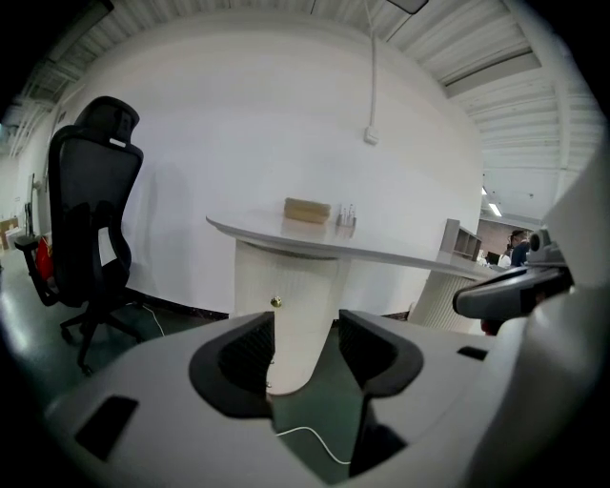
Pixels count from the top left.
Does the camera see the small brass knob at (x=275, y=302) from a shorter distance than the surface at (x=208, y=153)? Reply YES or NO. YES
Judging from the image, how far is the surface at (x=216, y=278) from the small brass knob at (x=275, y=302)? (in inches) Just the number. 24.4
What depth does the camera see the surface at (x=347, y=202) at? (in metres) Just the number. 0.761
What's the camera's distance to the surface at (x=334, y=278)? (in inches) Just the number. 13.4
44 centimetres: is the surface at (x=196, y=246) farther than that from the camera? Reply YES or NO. YES
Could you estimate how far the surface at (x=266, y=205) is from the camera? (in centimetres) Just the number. 68.9
